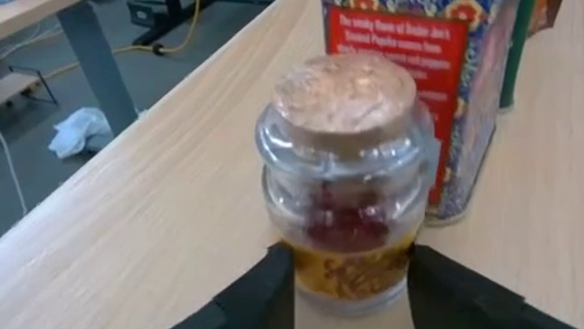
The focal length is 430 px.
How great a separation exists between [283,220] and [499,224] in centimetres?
7.8

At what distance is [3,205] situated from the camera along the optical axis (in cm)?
170.5

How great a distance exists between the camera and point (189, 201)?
162 millimetres

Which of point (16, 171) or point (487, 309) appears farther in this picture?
point (16, 171)

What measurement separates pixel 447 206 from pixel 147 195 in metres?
0.11

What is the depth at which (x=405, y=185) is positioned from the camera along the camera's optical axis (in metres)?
0.09

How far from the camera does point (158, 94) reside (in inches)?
83.76

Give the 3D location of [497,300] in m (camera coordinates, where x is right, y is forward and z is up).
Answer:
(0.035, 0.071, -0.023)

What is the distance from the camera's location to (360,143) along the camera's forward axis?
0.08 meters

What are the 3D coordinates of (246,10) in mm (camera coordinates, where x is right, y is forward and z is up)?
(-288, 2833, 978)

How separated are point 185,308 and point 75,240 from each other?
54 millimetres

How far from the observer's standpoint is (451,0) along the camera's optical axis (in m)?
0.09

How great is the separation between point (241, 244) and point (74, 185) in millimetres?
81

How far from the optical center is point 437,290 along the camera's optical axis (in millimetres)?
79

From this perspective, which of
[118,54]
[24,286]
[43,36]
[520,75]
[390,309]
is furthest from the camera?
[43,36]

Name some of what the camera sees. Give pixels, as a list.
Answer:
- small cork-topped glass jar (345, 183)

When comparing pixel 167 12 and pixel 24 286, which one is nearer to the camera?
pixel 24 286

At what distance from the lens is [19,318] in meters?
0.13
